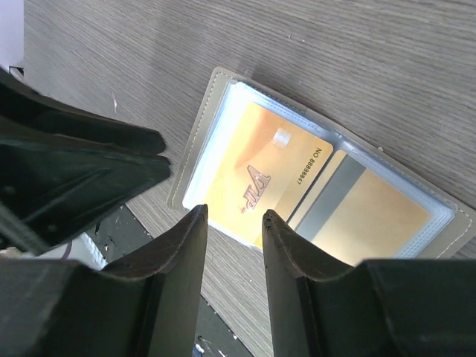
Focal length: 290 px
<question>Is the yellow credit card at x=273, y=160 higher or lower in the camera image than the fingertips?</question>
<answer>higher</answer>
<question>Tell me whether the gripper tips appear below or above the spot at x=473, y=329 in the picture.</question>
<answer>above</answer>
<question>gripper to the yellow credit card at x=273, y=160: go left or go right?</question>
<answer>right</answer>
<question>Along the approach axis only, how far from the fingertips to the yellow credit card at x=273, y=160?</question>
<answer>0.035 m</answer>
